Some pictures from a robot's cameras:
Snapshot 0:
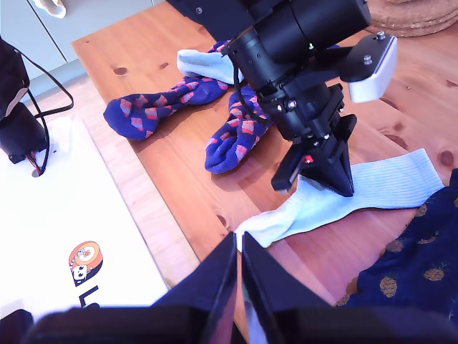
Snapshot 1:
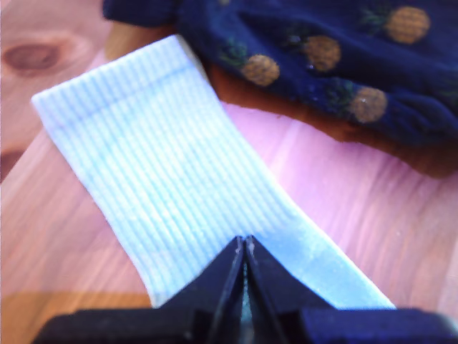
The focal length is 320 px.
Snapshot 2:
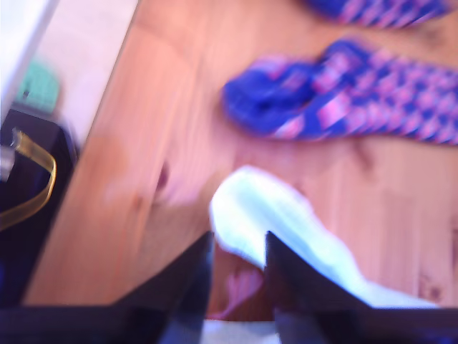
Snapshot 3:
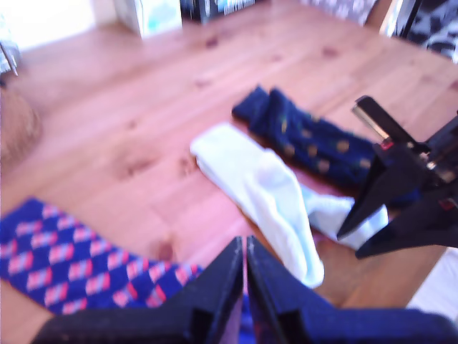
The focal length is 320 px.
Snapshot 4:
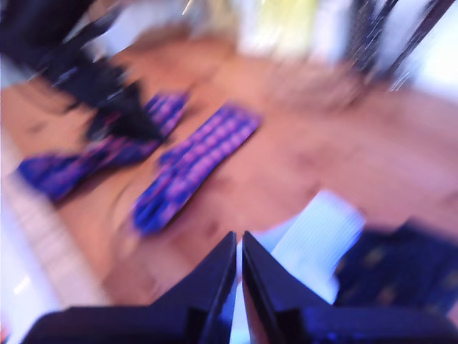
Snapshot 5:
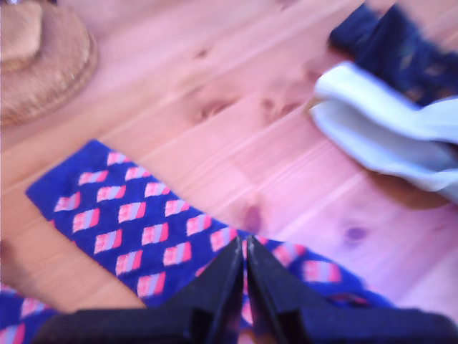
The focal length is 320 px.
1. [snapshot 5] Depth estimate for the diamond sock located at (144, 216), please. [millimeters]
246 mm
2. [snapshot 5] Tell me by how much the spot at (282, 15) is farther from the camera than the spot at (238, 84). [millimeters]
50 mm
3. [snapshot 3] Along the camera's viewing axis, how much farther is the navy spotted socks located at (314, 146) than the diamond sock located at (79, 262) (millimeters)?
98 mm
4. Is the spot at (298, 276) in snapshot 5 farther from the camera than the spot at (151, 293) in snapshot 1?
Yes
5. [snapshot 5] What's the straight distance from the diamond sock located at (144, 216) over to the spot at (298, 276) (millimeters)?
121 mm
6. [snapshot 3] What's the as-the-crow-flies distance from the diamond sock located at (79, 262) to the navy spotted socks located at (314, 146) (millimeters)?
302 mm
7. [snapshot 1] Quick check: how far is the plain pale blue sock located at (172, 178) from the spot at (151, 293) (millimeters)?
45 mm
